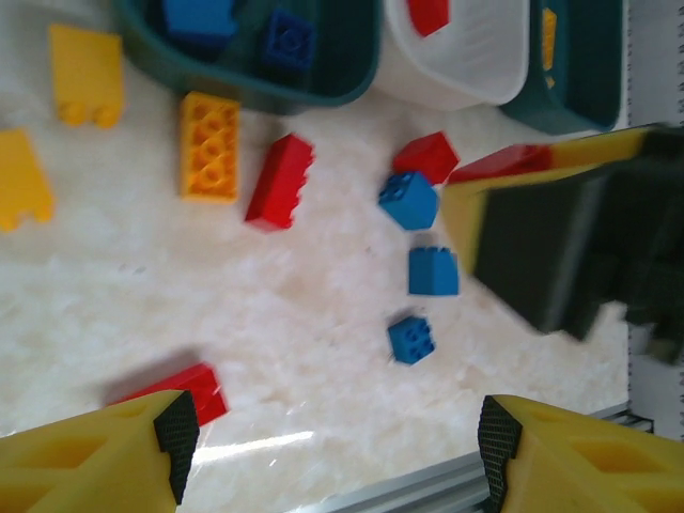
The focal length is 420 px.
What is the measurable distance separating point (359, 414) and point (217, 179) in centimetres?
21.6

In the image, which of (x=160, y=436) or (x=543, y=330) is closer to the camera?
(x=160, y=436)

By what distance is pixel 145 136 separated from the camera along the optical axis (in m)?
0.258

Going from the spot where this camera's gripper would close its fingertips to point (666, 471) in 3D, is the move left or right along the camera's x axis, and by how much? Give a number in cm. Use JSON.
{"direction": "right", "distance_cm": 4.7}

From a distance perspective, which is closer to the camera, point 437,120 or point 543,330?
point 543,330

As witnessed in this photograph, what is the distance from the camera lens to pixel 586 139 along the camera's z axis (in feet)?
0.653

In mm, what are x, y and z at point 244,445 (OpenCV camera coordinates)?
(-63, 128, 290)

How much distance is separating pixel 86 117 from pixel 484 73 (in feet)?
1.119

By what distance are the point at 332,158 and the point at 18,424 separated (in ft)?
0.860

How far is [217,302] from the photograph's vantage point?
0.281 meters

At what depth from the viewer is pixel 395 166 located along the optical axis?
36.1 centimetres

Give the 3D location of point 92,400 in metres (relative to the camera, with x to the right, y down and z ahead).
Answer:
(-0.140, 0.081, 0.240)

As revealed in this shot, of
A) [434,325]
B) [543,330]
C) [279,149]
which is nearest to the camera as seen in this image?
[543,330]

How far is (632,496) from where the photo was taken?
0.185 feet

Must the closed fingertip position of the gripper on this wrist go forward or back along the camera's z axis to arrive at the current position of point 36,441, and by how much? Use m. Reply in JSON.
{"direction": "back", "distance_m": 0.026}

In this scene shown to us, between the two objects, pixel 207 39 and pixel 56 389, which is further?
pixel 207 39

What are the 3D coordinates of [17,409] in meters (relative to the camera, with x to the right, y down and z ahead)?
(-0.169, 0.080, 0.221)

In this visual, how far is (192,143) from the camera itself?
25.8cm

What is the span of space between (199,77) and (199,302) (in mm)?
137

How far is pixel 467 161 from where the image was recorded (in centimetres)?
42.3

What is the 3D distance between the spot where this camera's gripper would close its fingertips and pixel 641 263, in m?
0.103

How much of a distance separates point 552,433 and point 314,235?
10.34 inches

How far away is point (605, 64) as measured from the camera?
48.4 centimetres

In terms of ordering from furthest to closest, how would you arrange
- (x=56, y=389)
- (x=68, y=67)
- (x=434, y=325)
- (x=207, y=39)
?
(x=434, y=325)
(x=207, y=39)
(x=56, y=389)
(x=68, y=67)

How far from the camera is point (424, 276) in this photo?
14.11 inches

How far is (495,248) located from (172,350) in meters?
0.206

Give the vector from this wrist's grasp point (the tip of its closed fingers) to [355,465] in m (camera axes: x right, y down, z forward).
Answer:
(0.016, 0.133, 0.247)
